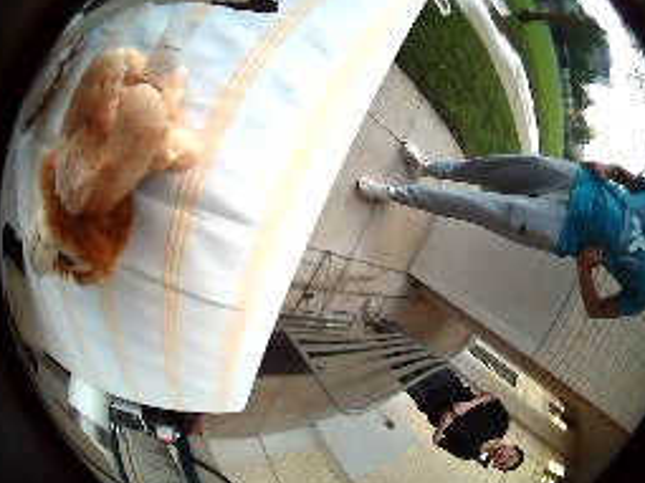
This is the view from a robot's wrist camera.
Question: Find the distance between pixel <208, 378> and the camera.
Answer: 17.5 cm

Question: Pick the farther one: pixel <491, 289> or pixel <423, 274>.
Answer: Pixel <423, 274>

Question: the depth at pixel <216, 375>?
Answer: 17.8 cm

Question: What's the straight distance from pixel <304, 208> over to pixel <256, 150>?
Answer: 5.7 cm

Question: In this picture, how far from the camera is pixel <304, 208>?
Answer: 15.1 cm

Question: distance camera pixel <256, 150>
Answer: 11.9 cm

